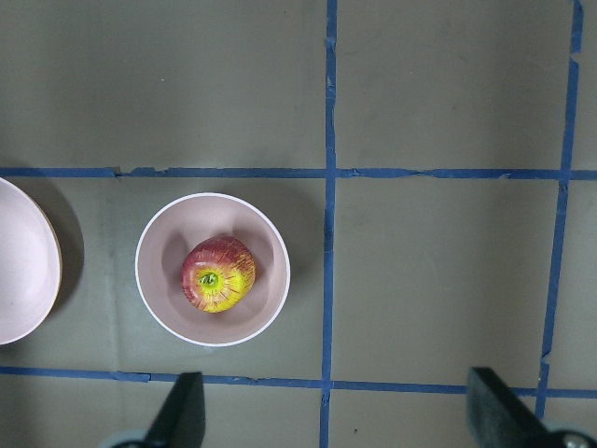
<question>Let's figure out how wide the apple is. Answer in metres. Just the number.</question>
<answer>0.074</answer>
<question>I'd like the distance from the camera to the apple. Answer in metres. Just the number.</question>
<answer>0.403</answer>
